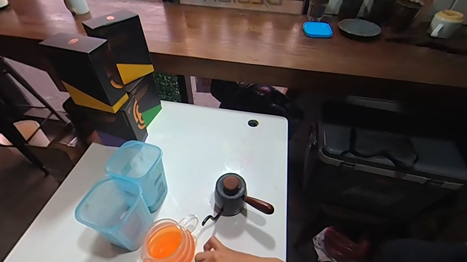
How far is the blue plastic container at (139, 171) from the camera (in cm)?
54.3
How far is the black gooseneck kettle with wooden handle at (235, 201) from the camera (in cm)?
55.0
